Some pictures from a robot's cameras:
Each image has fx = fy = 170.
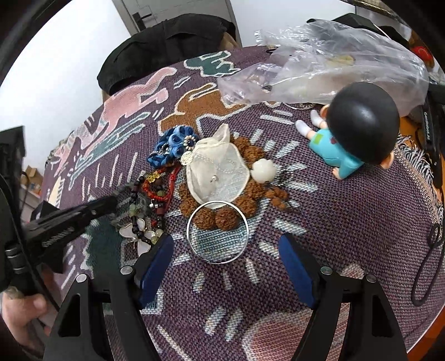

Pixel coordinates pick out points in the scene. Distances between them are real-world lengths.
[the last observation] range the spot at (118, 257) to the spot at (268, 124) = 22 cm
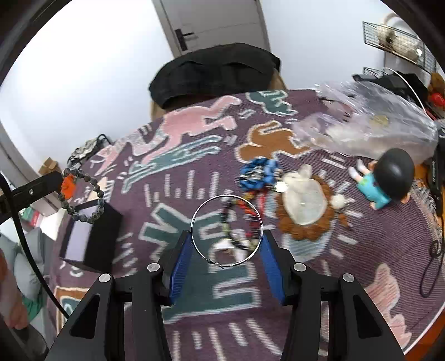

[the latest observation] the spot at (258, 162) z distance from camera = 25 cm
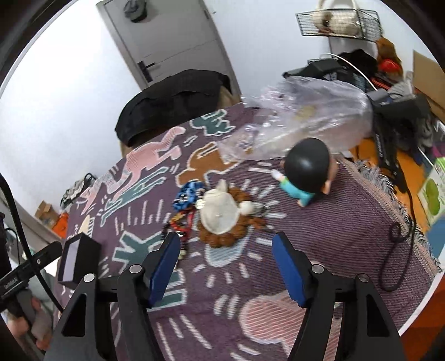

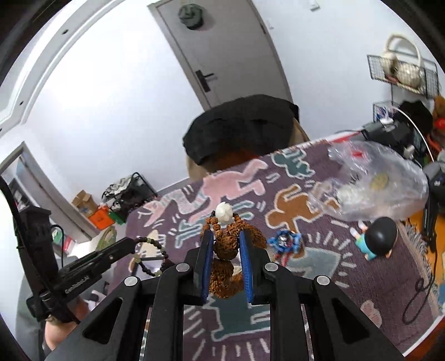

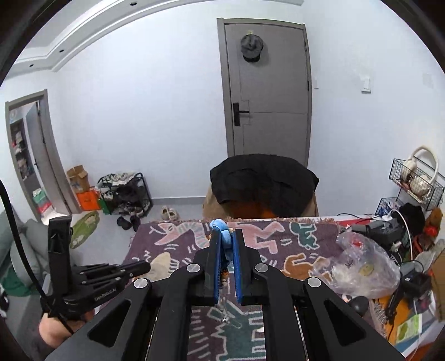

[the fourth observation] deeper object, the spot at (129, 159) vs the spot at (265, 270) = the spot at (129, 159)
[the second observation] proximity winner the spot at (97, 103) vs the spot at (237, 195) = the spot at (237, 195)
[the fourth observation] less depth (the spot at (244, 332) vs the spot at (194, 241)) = the spot at (244, 332)
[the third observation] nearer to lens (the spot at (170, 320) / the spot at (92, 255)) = the spot at (170, 320)
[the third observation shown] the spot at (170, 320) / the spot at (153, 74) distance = 169 cm
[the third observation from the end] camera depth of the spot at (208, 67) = 132 cm
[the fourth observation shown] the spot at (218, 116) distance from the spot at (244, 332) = 70 cm
